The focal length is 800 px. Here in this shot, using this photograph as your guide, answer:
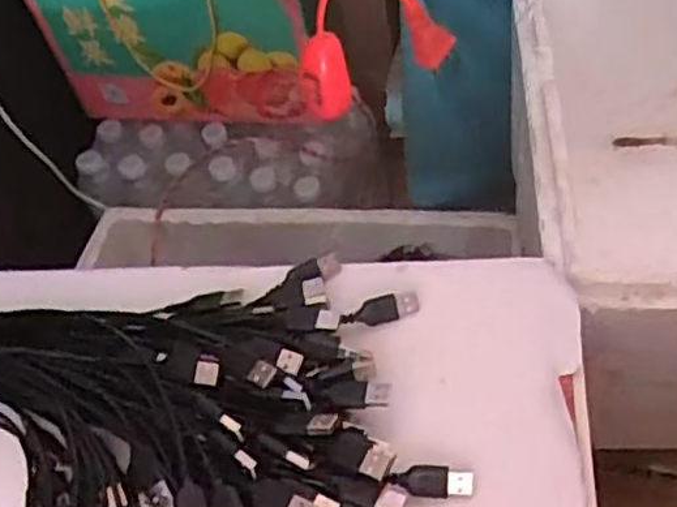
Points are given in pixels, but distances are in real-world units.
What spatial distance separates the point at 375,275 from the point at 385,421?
0.11 metres

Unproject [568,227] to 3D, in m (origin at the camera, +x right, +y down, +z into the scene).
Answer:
(0.150, -0.017, 0.508)

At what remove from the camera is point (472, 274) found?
48.2 cm

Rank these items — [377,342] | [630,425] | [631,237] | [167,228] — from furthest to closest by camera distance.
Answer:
[167,228] → [631,237] → [630,425] → [377,342]

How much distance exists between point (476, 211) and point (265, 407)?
0.55 m

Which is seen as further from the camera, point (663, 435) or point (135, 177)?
point (135, 177)

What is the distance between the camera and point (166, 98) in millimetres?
1000

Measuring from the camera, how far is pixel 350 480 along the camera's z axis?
15.27 inches

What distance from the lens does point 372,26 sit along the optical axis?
3.253 feet

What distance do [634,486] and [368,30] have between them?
2.048 feet

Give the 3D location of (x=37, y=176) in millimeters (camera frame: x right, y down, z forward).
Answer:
(-322, -84, 887)

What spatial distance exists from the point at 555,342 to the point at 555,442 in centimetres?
6.1

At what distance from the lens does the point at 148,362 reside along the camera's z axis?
17.48 inches

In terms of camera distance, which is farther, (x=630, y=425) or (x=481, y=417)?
(x=630, y=425)

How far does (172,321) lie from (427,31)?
0.753 ft

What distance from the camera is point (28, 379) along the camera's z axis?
1.476ft

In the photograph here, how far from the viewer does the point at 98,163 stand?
40.53 inches

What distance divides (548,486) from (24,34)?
0.82 m

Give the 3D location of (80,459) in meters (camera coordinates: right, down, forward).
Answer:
(-0.132, 0.106, 0.430)

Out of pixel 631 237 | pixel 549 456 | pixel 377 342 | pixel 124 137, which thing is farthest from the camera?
pixel 124 137

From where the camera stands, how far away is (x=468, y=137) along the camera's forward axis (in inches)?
33.65

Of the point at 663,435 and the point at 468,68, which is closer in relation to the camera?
the point at 663,435

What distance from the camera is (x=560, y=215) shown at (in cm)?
51.2
